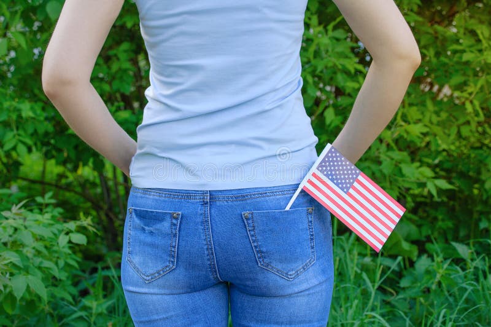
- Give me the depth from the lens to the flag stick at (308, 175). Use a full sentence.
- The estimated depth of the flag stick at (308, 175) from the camera is 5.0 feet.
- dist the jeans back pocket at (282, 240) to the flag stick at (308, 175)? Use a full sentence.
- Going straight from the jeans back pocket at (282, 240) to the flag stick at (308, 175) covers 0.4 feet.
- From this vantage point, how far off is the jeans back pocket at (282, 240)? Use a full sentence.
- The distance from the camera to the jeans back pocket at (282, 240) is 5.0 feet.
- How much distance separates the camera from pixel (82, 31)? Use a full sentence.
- In camera coordinates, pixel (82, 31) has a depth of 4.9 feet.
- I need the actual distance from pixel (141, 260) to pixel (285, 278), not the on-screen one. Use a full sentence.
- Pixel (141, 260) and pixel (285, 278) sit about 0.8 feet from each other.
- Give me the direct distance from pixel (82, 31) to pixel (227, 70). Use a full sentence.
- As the crow flies, pixel (82, 31) to pixel (227, 70) is 0.8 feet.
